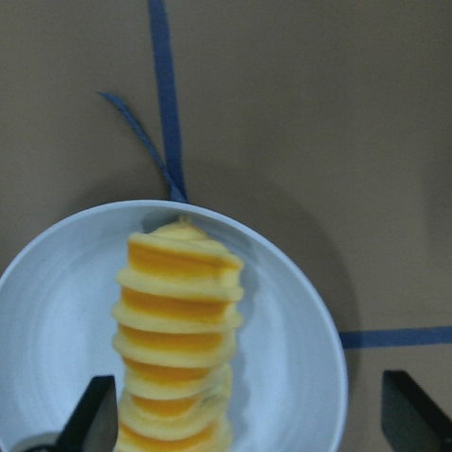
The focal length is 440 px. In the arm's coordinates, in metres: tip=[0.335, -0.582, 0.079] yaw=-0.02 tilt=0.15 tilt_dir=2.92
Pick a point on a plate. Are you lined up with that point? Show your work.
Plate: pixel (47, 330)
Going straight down, the gripper lands at: (258, 317)
Error right in the image ≈ -0.123 m
Error up in the image ≈ -0.009 m
Image right, in the arm's axes = (cos(yaw), sin(yaw)) = (cos(-0.02), sin(-0.02)) = (1.000, -0.020)
Image up, in the arm's axes = (-sin(yaw), cos(yaw)) = (0.020, 1.000)
Move = error right * image right + error up * image up = -0.123 * (1.000, -0.020) + (-0.009) * (0.020, 1.000) = (-0.123, -0.007) m
Goal = tip + move = (0.335, -0.582) + (-0.123, -0.007) = (0.212, -0.589) m
Length of the move = sqrt((-0.123)^2 + (-0.007)^2) = 0.123 m
Lined up (within 0.02 m)? 0.123 >= 0.02, so no
